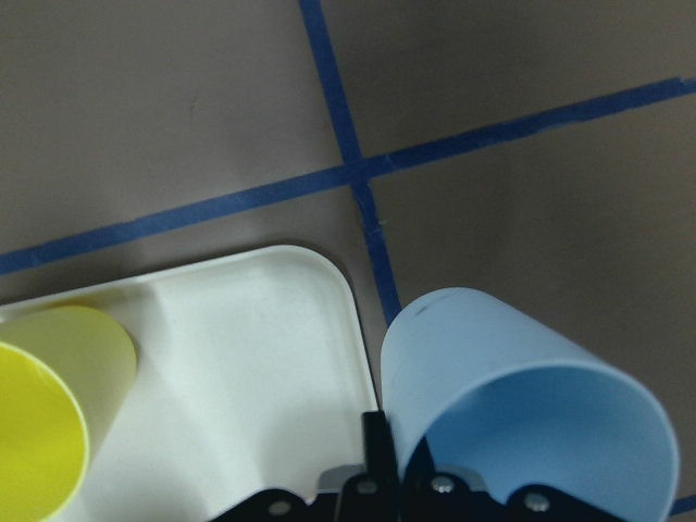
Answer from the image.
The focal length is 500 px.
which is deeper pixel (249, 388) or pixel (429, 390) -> pixel (249, 388)
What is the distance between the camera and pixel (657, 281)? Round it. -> 28 centimeters
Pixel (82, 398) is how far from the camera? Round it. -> 20 centimeters
